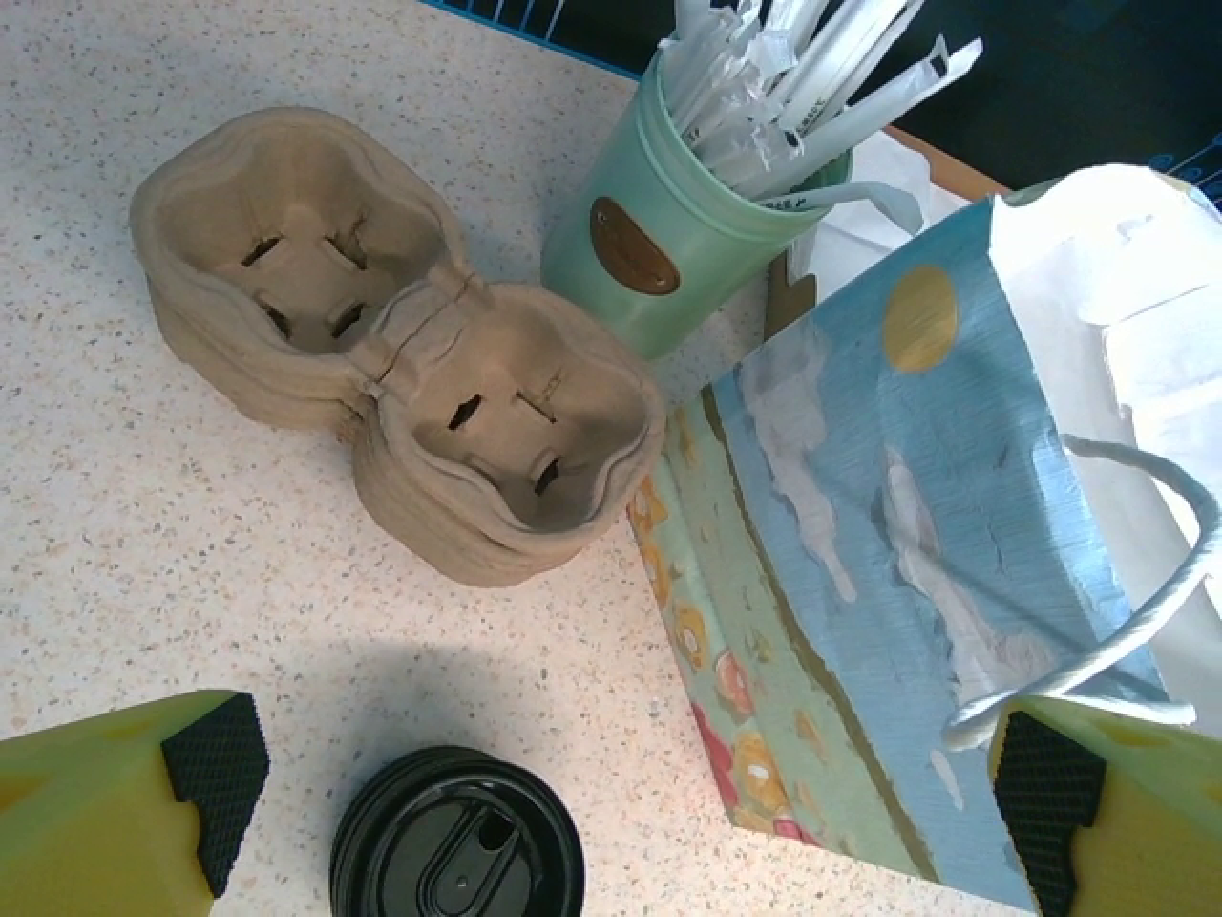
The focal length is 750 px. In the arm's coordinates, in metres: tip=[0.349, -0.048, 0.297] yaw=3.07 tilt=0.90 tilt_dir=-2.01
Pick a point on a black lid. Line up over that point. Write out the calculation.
Black lid: at (455, 831)
Where the gripper would land: (363, 722)
Gap right in the image ≈ 0.035 m
Gap up in the image ≈ -0.042 m
Image right, in the arm's axes = (cos(yaw), sin(yaw)) = (cos(3.07), sin(3.07)) = (-0.997, 0.072)
Image up, in the arm's axes = (-sin(yaw), cos(yaw)) = (-0.072, -0.997)
Move = gap right · image right + gap up · image up = 0.035 · (-0.997, 0.072) + (-0.042) · (-0.072, -0.997) = (-0.032, 0.044) m
New position = tip + move = (0.349, -0.048) + (-0.032, 0.044) = (0.317, -0.004) m
Distance to move = √((-0.032)² + 0.044²) = 0.054 m
Lined up before the move (within 0.02 m)? 0.054 ≥ 0.02, so no
